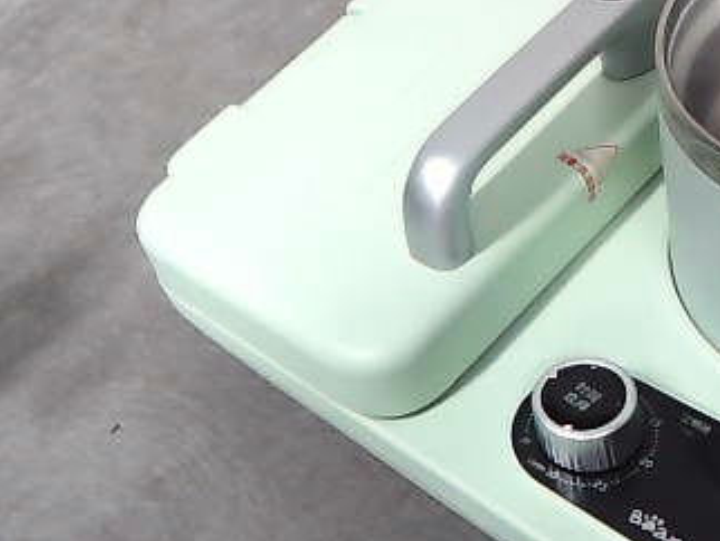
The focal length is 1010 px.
I'd like the distance from the camera to point (533, 513). Round it.
Maybe 33 cm.
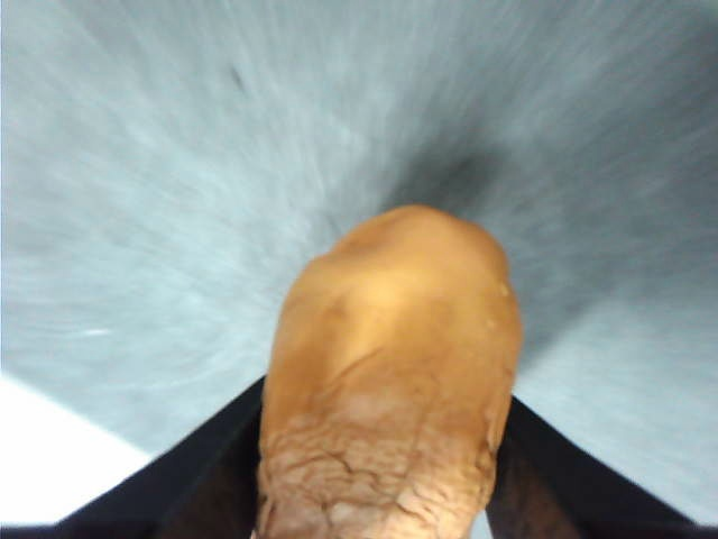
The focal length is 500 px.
I'd like the distance from the camera to point (526, 445). Round it.
Maybe 9 cm.
